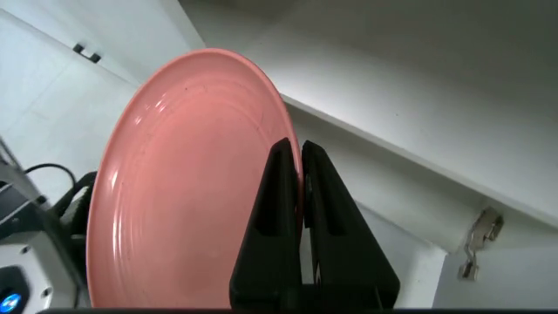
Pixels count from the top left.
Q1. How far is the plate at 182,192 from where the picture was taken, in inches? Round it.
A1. 7 inches

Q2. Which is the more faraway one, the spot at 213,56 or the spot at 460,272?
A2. the spot at 460,272

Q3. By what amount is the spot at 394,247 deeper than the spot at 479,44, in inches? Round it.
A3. 12 inches

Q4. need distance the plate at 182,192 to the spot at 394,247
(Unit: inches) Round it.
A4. 21 inches

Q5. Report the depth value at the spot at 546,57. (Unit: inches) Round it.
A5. 9 inches

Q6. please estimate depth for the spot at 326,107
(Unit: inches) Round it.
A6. 11 inches

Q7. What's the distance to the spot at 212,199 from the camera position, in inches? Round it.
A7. 6 inches

